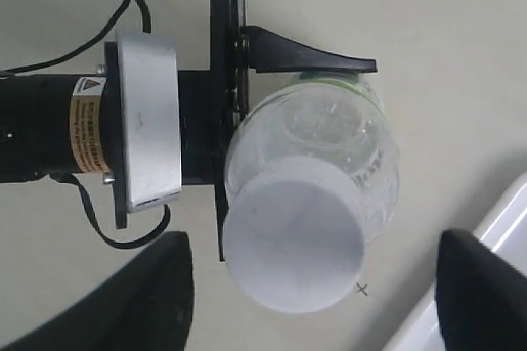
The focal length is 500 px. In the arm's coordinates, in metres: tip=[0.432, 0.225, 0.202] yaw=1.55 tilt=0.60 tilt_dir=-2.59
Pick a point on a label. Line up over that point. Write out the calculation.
Label: at (88, 91)
Going straight down, the gripper lands at: (324, 265)
Offset right in the image: about -0.162 m
Offset up in the image: about 0.071 m
Image right, in the arm's axes = (cos(yaw), sin(yaw)) = (cos(1.55), sin(1.55)) = (0.021, 1.000)
Image up, in the arm's axes = (-sin(yaw), cos(yaw)) = (-1.000, 0.021)
Move = offset right * image right + offset up * image up = -0.162 * (0.021, 1.000) + 0.071 * (-1.000, 0.021) = (-0.074, -0.161) m
Target = tip + move = (0.432, 0.225) + (-0.074, -0.161) = (0.358, 0.064) m
Distance to move = sqrt((-0.074)^2 + (-0.161)^2) = 0.177 m
Lined up before moving (within 0.02 m)? 0.177 >= 0.02, so no
